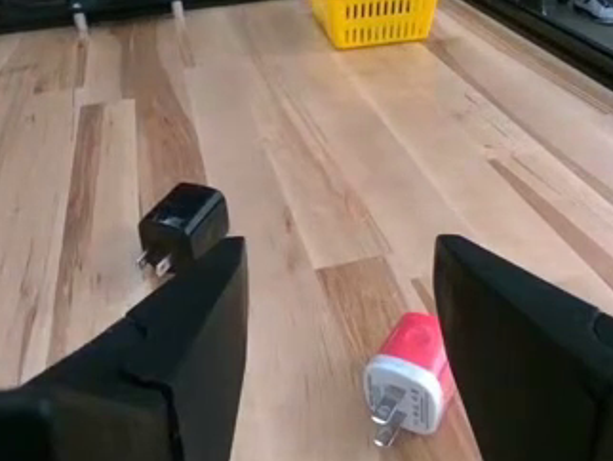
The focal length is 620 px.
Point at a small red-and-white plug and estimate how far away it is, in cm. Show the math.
Location: (406, 378)
Endpoints: (394, 330), (420, 433)
Size in pixels = sqrt((420 - 394)^2 + (433 - 330)^2) = 106 px
Real size ≈ 3.8 cm
Distance from the camera = focal length * real size / size in pixels = 620 * 3.8 / 106 = 22.2 cm
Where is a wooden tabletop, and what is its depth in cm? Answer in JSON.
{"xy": [54, 191], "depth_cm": 41.1}
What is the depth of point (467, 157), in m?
0.412
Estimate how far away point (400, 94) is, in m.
0.507
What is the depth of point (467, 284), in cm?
9.0
